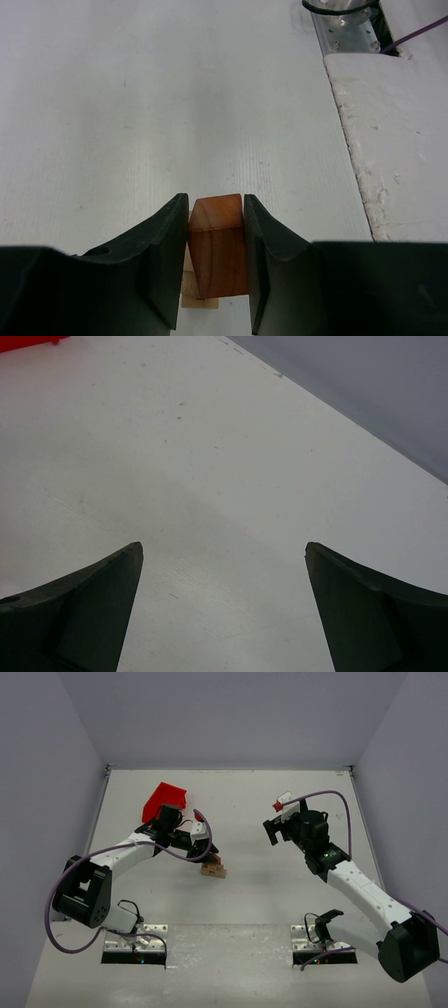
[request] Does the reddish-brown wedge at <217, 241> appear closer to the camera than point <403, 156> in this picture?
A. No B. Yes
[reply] B.
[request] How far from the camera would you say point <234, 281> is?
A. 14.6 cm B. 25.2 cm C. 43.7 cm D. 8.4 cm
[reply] A.
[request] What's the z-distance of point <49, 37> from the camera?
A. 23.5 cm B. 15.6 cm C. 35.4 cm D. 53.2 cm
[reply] C.
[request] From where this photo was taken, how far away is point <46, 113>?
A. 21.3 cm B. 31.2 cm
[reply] B.
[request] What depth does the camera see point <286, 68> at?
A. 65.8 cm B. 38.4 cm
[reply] B.
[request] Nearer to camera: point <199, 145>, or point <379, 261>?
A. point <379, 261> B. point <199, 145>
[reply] A.
